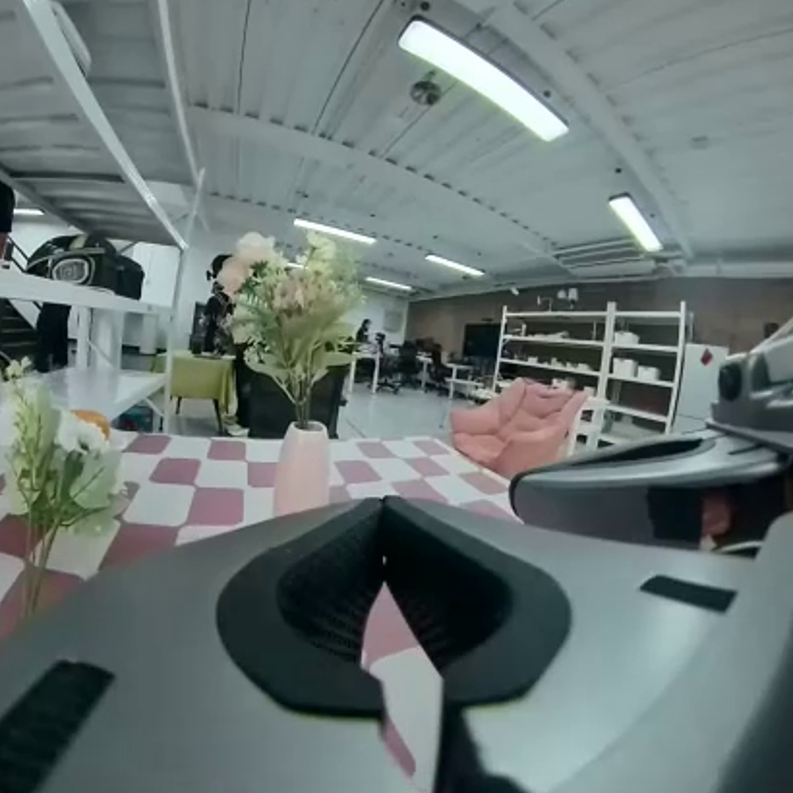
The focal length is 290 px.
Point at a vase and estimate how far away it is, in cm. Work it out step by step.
Pixel: (298, 469)
Edges: (277, 469), (329, 469)
Size in the image = 329 - 277 = 52 px
True size: about 5.2 cm
Distance = focal length * true size / size in the image = 290 * 5.2 / 52 = 29.0 cm
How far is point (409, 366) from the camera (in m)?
5.427
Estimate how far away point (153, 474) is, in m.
0.331
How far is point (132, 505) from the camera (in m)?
0.255
